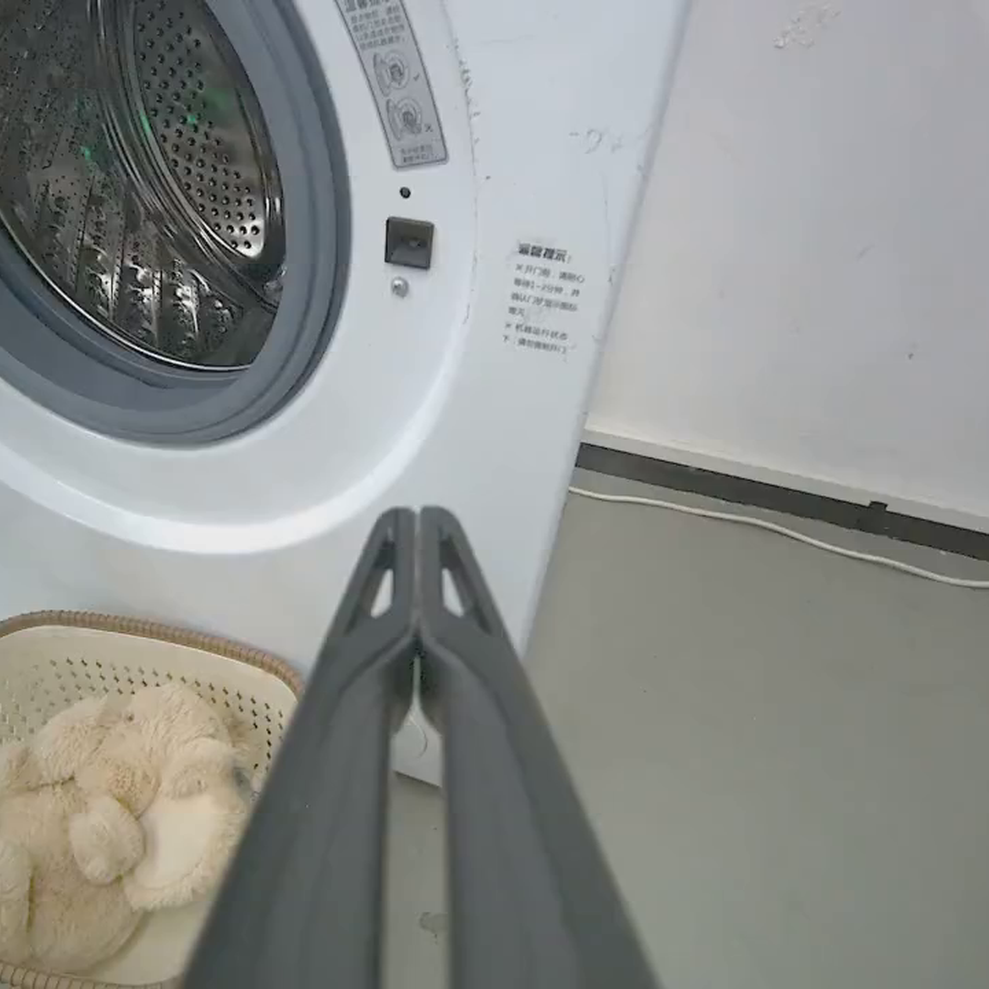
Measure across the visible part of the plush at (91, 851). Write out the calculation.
Actual size ~ 14.9 cm
Opposite edges: (29, 739), (133, 928)
Size in pixels = sqrt((133 - 29)**2 + (928 - 739)**2) = 216 px
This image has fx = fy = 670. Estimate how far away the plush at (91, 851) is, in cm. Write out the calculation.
Depth = focal length * actual size / size in pixels = 670 * 14.9 / 216 = 46.2 cm
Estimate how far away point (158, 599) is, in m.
0.54
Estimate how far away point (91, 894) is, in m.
0.43
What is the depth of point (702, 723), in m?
0.66
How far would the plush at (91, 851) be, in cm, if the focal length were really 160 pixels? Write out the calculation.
Depth = focal length * actual size / size in pixels = 160 * 14.9 / 216 = 11.0 cm
